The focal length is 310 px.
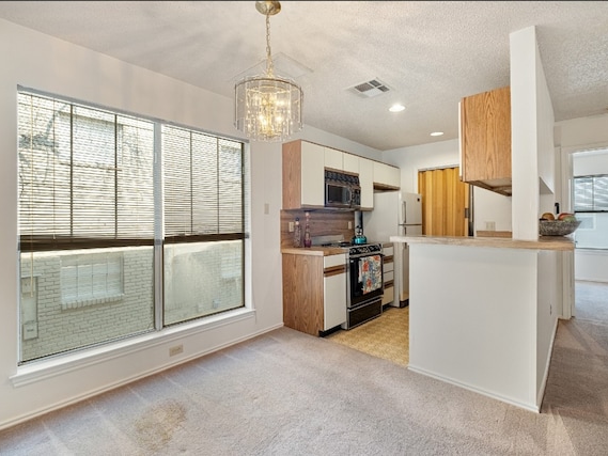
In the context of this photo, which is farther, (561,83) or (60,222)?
(561,83)

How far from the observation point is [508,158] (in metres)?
2.32

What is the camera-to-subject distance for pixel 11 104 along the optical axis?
6.64 feet

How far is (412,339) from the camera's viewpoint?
2632 mm

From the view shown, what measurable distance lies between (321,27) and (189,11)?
795 mm

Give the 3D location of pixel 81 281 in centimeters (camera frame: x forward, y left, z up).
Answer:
(240, 169, -41)

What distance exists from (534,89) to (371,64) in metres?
1.15

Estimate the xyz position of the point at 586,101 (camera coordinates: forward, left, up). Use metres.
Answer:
(3.31, -3.01, 1.35)

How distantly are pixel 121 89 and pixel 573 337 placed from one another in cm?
499

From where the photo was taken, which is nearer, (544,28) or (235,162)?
(544,28)

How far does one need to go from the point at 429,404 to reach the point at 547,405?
0.79 meters

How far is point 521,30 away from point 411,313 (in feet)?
7.11

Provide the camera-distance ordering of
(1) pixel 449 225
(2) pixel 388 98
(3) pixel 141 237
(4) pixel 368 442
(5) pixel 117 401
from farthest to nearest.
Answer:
1. (1) pixel 449 225
2. (2) pixel 388 98
3. (3) pixel 141 237
4. (5) pixel 117 401
5. (4) pixel 368 442

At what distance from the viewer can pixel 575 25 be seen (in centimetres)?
197

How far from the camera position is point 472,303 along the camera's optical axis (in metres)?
2.29

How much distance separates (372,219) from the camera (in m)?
4.91

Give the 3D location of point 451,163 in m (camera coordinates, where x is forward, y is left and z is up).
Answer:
(4.76, -2.26, 0.98)

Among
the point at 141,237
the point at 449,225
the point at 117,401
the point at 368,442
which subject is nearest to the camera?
the point at 368,442

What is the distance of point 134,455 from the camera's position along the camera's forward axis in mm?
1703

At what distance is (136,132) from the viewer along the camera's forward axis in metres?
2.67

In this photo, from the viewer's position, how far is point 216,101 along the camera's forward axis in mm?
3129

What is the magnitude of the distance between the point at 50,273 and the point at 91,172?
2.59 ft
